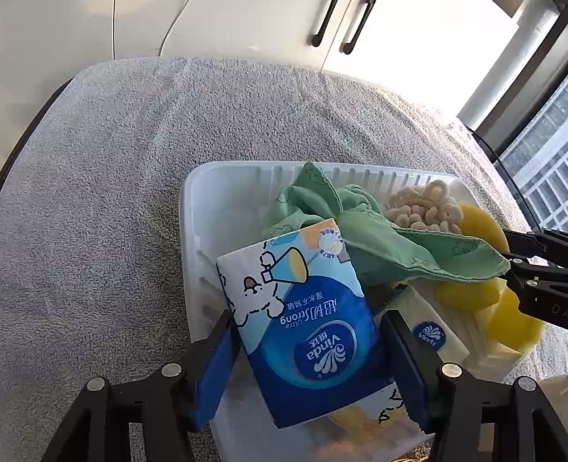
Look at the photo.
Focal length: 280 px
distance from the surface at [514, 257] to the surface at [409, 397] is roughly 0.14 meters
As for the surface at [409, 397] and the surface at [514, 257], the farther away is the surface at [514, 257].
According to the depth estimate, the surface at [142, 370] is 0.12 meters from the camera.
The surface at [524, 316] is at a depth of 0.15 meters.
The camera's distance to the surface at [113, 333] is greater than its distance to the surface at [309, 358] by 0.03 meters.
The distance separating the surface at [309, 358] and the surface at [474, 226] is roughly 0.17 meters.
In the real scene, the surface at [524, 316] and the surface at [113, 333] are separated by 0.29 meters, point to point.
